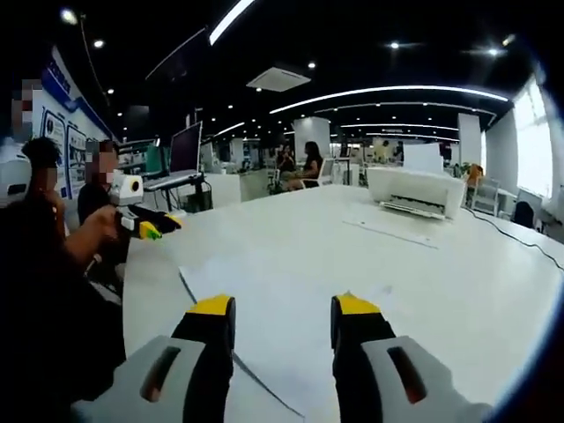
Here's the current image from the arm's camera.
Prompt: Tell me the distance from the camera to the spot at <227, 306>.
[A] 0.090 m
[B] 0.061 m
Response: A

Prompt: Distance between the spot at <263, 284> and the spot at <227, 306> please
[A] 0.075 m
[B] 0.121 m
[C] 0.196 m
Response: C

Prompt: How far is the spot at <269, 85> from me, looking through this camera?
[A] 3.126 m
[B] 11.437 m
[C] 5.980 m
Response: A

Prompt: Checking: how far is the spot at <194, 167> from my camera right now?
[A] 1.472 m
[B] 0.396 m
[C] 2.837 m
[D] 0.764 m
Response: D

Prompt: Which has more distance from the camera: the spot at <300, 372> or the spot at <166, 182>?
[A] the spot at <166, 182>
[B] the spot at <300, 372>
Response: A

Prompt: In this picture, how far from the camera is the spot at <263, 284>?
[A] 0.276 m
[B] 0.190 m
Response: A

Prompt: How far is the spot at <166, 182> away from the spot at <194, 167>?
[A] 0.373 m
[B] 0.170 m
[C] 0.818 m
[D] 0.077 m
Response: B

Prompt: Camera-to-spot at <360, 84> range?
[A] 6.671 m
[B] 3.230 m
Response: B

